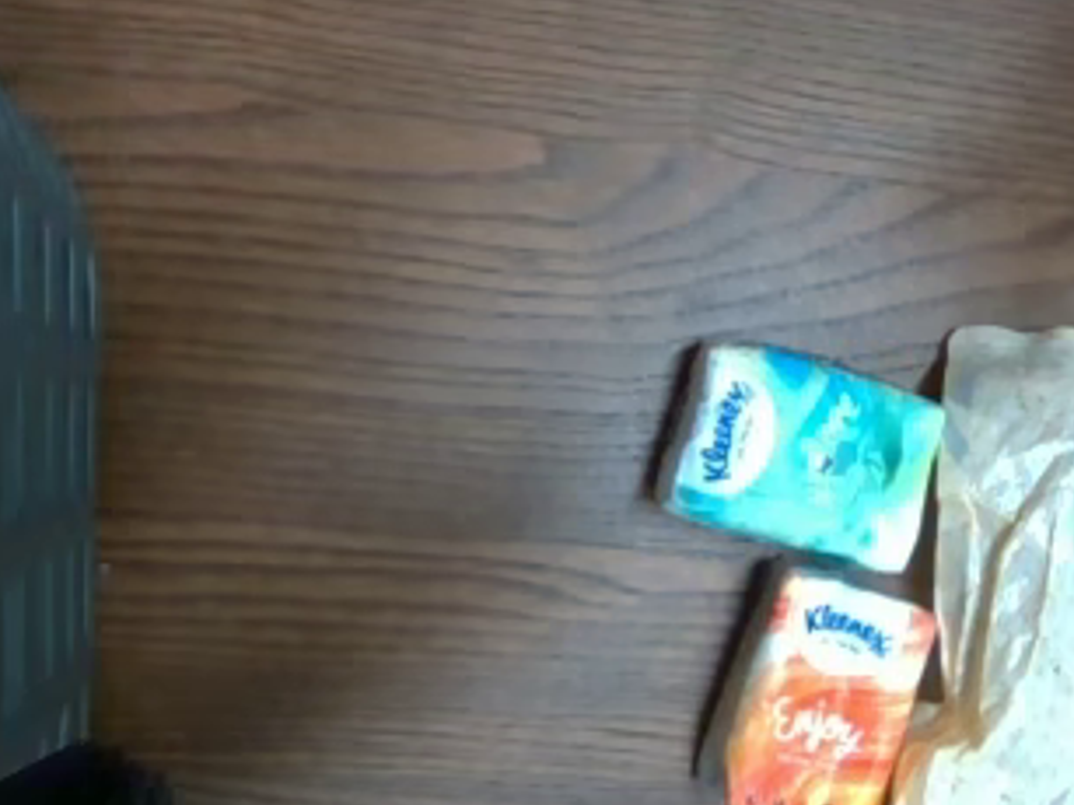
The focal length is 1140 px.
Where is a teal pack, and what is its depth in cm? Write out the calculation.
Pixel: (802, 456)
Edge pixels: (684, 421), (924, 485)
Span in pixels = √((924 − 684)² + (485 − 421)²) = 248 px
Actual span ≈ 7.4 cm
Depth = focal length × actual span ÷ span in pixels = 1140 × 7.4 ÷ 248 = 34.0 cm
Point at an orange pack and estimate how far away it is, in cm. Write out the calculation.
Pixel: (809, 722)
Edge pixels: (731, 684), (903, 734)
Span in pixels = √((903 − 731)² + (734 − 684)²) = 179 px
Actual span ≈ 5.4 cm
Depth = focal length × actual span ÷ span in pixels = 1140 × 5.4 ÷ 179 = 34.4 cm
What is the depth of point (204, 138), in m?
0.32
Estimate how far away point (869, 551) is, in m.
0.33
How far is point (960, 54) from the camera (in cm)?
36.9
